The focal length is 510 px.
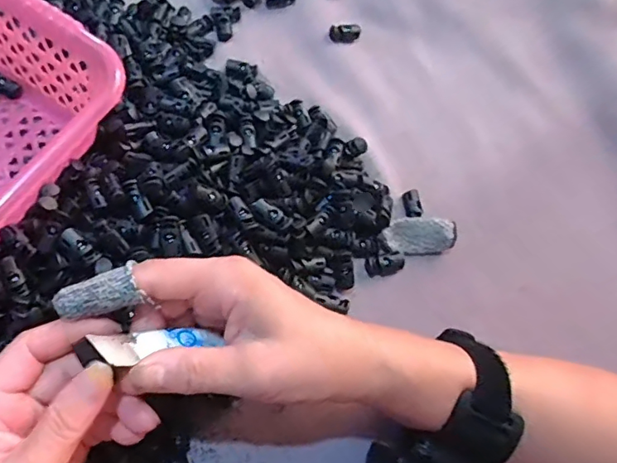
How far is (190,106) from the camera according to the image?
370mm

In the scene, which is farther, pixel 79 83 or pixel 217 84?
pixel 217 84

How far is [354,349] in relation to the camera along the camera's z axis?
0.883 feet

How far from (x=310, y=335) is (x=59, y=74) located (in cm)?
24.6

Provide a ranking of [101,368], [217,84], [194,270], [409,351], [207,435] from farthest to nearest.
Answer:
[217,84] > [207,435] > [409,351] > [194,270] > [101,368]

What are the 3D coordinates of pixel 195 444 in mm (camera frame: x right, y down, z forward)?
(-72, 133, 318)

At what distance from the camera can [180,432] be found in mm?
316

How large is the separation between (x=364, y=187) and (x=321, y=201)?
3.7 centimetres

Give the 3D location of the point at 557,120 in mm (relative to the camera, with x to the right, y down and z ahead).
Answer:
(212, -98, 481)

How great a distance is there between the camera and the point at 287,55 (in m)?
0.446

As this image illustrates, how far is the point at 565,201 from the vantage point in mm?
452

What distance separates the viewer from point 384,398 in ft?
0.914

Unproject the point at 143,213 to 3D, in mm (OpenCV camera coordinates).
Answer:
(-106, -12, 314)

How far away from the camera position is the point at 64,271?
293mm

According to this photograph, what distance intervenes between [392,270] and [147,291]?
203 millimetres

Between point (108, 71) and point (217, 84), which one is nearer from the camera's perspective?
point (108, 71)

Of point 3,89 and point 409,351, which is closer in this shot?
point 409,351

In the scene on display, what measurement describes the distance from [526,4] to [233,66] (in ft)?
0.937

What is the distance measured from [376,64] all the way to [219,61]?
14.0 centimetres

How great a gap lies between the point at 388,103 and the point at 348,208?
0.428 ft

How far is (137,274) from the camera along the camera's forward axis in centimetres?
23.9

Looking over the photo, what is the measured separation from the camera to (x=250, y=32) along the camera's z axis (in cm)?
44.4

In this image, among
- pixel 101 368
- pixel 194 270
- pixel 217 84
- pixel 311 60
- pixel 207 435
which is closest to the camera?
pixel 101 368
